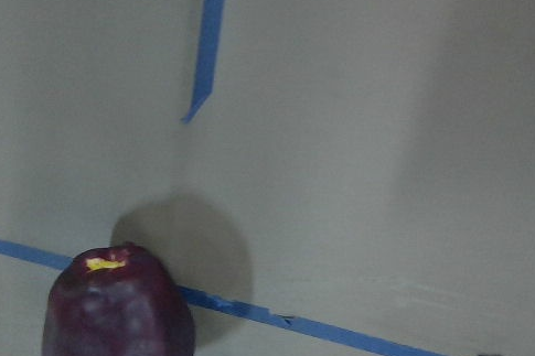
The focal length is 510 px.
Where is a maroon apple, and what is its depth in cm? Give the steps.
Position in the image: (117, 313)
Edges: (42, 349), (190, 313)
Apparent size = √((190 − 42)² + (349 − 313)²) = 152 px
Physical size ≈ 7.7 cm
Depth = focal length × physical size / apparent size = 510 × 7.7 / 152 = 25.8 cm
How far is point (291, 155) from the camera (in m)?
0.256
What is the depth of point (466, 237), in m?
0.251
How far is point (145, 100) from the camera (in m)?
0.262
